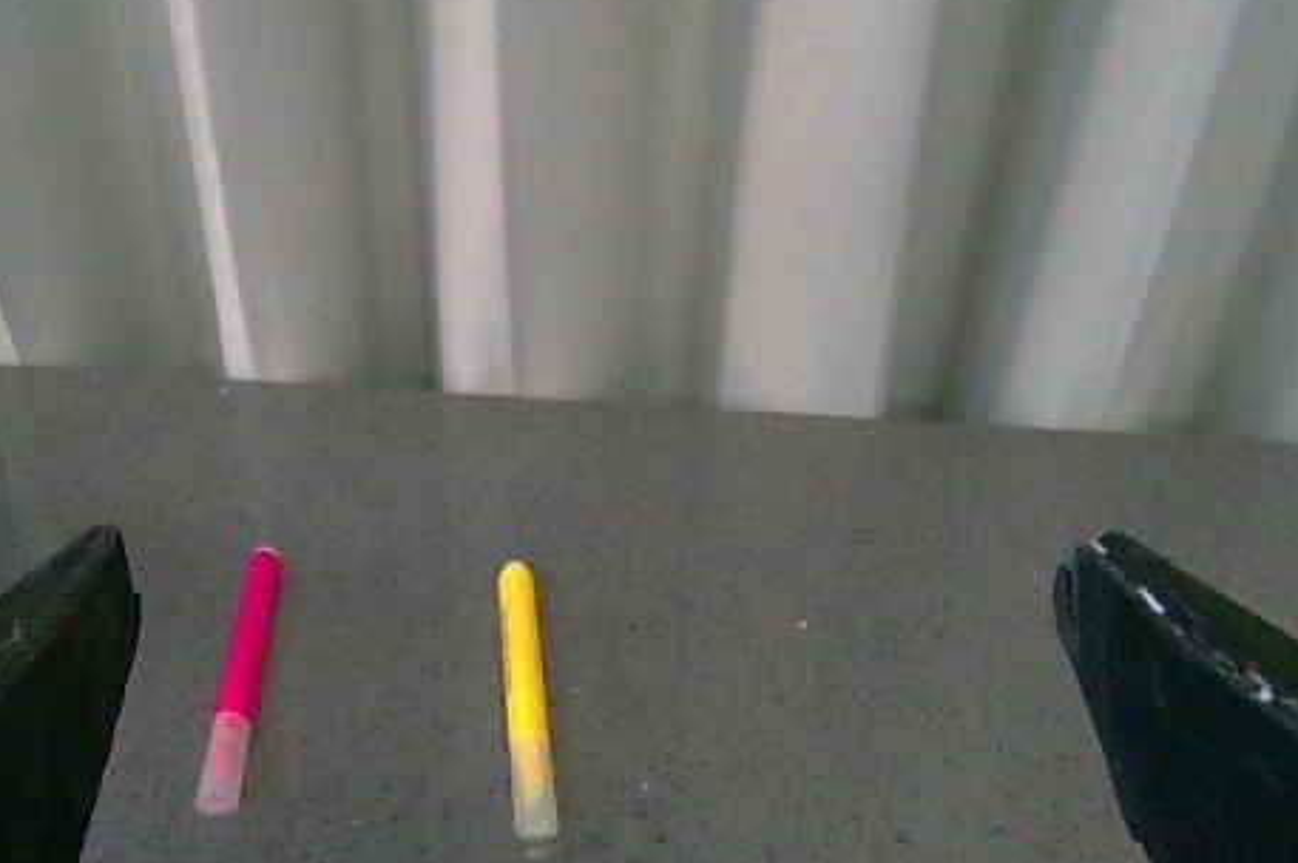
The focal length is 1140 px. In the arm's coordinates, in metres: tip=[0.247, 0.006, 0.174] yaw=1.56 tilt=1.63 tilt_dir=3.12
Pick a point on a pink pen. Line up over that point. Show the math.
Pink pen: at (240, 702)
Going straight down, the gripper lands: below the image
Offset right in the image ≈ -0.115 m
Offset up in the image ≈ 0.250 m
Image right, in the arm's axes = (cos(yaw), sin(yaw)) = (cos(1.56), sin(1.56)) = (0.011, 1.000)
Image up, in the arm's axes = (-sin(yaw), cos(yaw)) = (-1.000, 0.011)
Move = offset right · image right + offset up · image up = -0.115 · (0.011, 1.000) + 0.250 · (-1.000, 0.011) = (-0.251, -0.112) m
Target = tip + move = (0.247, 0.006) + (-0.251, -0.112) = (-0.004, -0.106) m
Distance to move = √((-0.251)² + (-0.112)²) = 0.275 m
Already lined up (within 0.02 m)? 0.275 ≥ 0.02, so no
